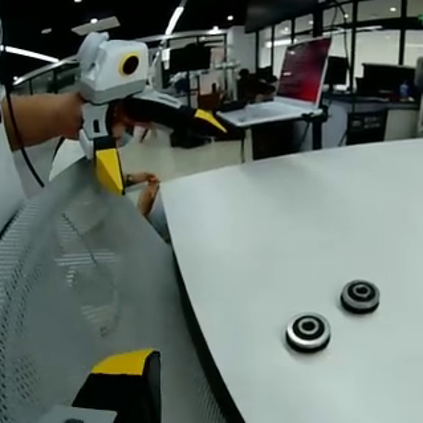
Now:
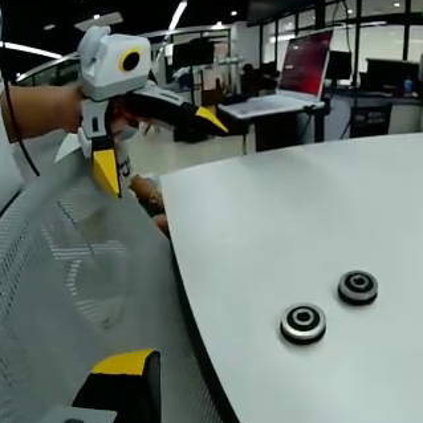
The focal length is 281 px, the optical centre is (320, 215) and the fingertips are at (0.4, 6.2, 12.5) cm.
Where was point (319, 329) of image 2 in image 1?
[324, 338]
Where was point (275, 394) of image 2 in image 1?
[281, 401]
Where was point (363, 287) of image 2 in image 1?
[366, 296]
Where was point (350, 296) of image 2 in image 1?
[353, 305]
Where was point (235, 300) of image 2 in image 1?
[239, 309]
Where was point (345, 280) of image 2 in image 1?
[348, 289]
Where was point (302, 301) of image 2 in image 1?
[307, 311]
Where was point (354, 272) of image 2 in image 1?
[357, 281]
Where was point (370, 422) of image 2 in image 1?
out of view
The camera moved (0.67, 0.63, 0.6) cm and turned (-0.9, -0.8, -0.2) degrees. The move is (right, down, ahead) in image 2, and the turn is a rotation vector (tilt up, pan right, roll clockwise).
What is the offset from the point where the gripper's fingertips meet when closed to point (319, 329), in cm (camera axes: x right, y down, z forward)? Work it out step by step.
Same point in image 1: (324, 338)
Lens distortion: too large to triangulate
Depth ≈ 24.1 cm
Right of the camera ≈ -0.1 cm
Down from the camera ≈ 10.4 cm
From the fingertips = (right, down, depth) - fingertips = (-0.1, 10.4, 24.1) - (0.4, 6.2, 12.5) = (-0.5, 4.2, 11.6) cm
Between the fingers? no
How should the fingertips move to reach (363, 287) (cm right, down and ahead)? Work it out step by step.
Same point in image 1: (366, 296)
Lens distortion: small
Corrected for the turn = (366, 296) rotated by (0.9, 0.8, 0.2) degrees = (370, 292)
Parallax in x = 370 - 363 = 7 px, too small to triangulate
Depth ≈ 28.7 cm
Right of the camera ≈ 4.6 cm
Down from the camera ≈ 7.5 cm
From the fingertips = (right, down, depth) - fingertips = (4.6, 7.5, 28.7) - (0.4, 6.2, 12.5) = (4.2, 1.3, 16.2) cm
Between the fingers? no
